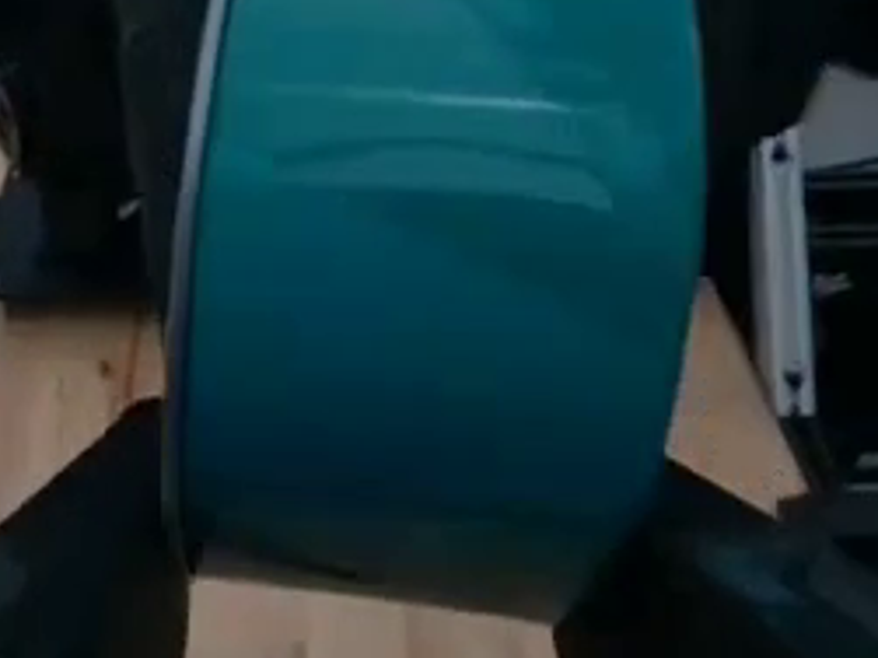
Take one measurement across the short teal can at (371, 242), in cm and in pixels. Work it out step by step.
Real span ~ 3.6 cm
Edge pixels: (180, 224), (699, 273)
Span in the image = sqrt((699 - 180)**2 + (273 - 224)**2) = 521 px
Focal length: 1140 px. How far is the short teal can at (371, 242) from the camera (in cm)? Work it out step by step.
Depth = focal length * real span / span in the image = 1140 * 3.6 / 521 = 7.9 cm
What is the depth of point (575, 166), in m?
0.078
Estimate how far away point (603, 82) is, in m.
0.080
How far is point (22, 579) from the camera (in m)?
0.070
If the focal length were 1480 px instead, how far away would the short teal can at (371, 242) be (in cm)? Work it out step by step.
Depth = focal length * real span / span in the image = 1480 * 3.6 / 521 = 10.2 cm
